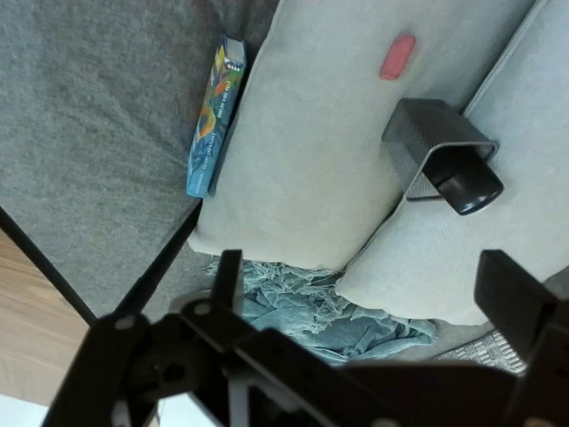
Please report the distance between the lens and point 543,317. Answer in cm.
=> The camera is 12.3 cm from point 543,317.
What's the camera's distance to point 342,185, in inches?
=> Approximately 26.1 in.
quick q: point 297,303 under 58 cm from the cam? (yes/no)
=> no
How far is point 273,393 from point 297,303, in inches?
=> Approximately 38.6 in.
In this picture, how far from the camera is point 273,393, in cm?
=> I'd estimate 8.4 cm.
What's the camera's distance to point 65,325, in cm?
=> I'd say 40.7 cm.
